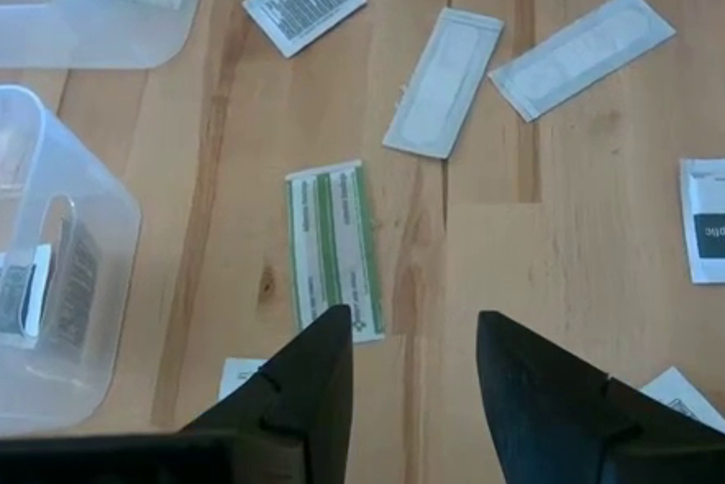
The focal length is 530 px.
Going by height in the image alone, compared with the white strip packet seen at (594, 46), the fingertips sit lower.
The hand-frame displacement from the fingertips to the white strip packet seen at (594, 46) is 10.2 cm to the right, 5.6 cm up and 18.9 cm forward.
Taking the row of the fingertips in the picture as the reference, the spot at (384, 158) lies above it.
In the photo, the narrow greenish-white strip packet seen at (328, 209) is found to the left of the gripper.
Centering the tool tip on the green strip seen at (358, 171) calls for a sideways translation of 1.8 cm to the left.
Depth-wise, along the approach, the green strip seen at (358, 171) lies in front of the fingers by 16.4 cm.
